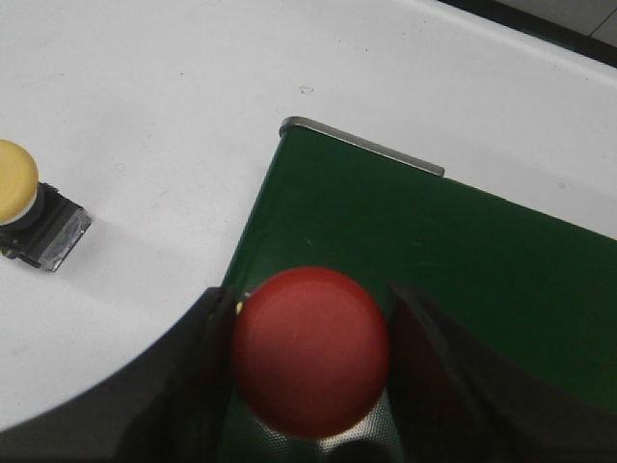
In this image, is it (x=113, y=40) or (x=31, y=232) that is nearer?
(x=31, y=232)

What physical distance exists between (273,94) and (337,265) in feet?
0.51

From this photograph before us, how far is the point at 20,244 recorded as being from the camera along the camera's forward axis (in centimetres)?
22.1

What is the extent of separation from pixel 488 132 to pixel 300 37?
14.7cm

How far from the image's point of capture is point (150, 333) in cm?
25.0

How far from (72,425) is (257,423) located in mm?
126

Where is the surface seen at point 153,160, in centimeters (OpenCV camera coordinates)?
(-9.4, -3.0, 28.6)

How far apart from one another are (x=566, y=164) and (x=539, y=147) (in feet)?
0.07

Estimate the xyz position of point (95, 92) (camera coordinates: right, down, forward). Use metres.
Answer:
(-0.133, -0.074, 0.297)

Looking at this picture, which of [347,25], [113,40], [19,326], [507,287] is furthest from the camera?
[347,25]

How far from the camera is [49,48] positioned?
0.996 ft

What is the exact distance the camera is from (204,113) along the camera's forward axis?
302mm

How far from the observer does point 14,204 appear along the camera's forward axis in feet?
0.63

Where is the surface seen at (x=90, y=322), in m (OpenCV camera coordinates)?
(-0.114, 0.059, 0.248)

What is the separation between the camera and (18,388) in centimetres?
23.3

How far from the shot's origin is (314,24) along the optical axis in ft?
1.12

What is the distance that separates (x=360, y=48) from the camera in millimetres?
338

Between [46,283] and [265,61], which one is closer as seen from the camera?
[46,283]

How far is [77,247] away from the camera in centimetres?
26.1

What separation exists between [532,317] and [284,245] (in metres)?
0.11

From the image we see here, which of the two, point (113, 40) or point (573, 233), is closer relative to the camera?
point (573, 233)

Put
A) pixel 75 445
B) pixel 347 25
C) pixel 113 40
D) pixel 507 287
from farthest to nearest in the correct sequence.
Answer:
pixel 347 25
pixel 113 40
pixel 507 287
pixel 75 445
